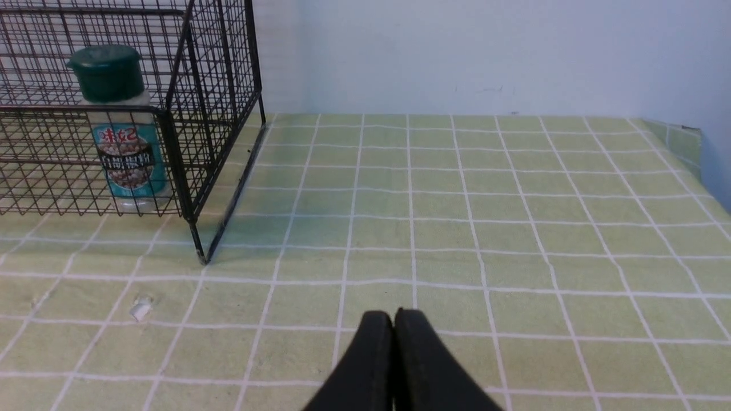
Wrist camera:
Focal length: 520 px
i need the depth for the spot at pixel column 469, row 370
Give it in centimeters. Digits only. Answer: 29.6
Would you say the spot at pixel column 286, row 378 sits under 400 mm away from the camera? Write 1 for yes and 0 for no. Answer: 1
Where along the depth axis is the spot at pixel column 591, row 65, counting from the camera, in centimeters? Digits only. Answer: 54.0
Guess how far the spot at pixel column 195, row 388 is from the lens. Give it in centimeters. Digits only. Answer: 28.4
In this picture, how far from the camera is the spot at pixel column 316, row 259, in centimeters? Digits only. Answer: 37.0
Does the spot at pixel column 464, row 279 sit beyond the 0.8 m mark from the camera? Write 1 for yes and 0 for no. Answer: 0
